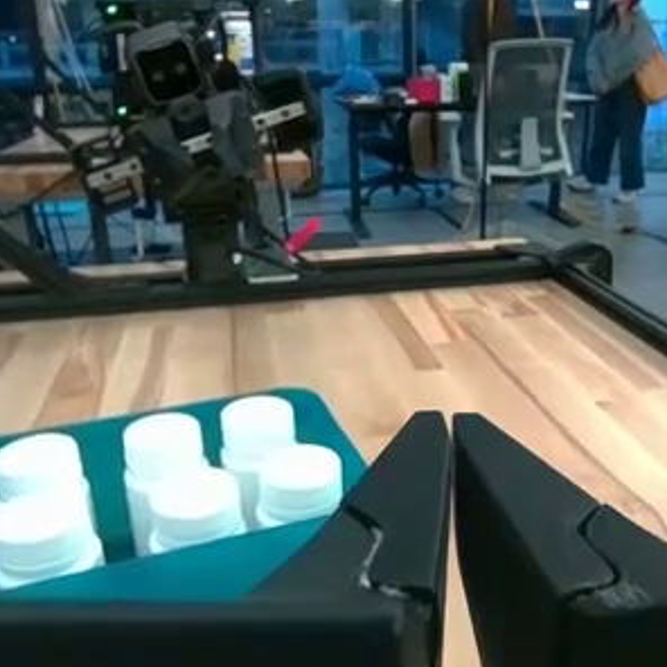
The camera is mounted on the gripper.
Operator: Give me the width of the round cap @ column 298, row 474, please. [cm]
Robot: Close to 3.4 centimeters.
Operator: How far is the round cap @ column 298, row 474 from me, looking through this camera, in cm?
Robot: 31.4 centimeters or so.
